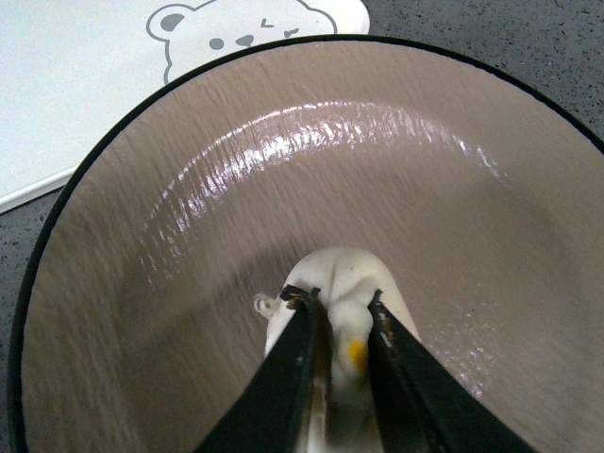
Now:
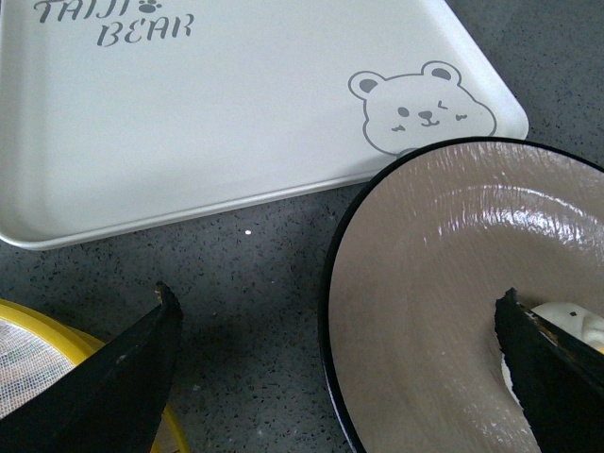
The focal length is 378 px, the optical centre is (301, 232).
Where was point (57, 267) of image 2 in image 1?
out of view
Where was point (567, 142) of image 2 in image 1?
[431, 32]
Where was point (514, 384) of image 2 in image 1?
on the gripper
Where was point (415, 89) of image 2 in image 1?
[233, 12]
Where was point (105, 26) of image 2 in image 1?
out of view
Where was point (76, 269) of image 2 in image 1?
out of view
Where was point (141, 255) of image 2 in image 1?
out of view
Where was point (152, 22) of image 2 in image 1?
out of view
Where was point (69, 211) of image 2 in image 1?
out of view
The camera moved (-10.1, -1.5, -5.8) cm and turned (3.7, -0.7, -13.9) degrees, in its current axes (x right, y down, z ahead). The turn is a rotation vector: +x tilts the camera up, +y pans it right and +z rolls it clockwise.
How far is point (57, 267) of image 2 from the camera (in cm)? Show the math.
Same point in image 1: out of view, so can't triangulate
Depth by eye ≈ 20.8 cm
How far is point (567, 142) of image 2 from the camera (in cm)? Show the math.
Same point in image 1: (431, 32)
Lens distortion: small
Corrected for the turn = (431, 32) rotated by (-3.7, 0.7, 13.9) degrees = (473, 97)
Shift in x = 473 - 567 = -94 px
Pixels from centre = 473 - 301 = 172 px
Depth = (focal length × move right - pixels from centre × move ahead) / shift = (378 × (-10.1) - 172 × (-5.8)) / (-94) = (-3817.8 - (-997.6)) / (-94) = -2820.2 / (-94) = 30.0 cm
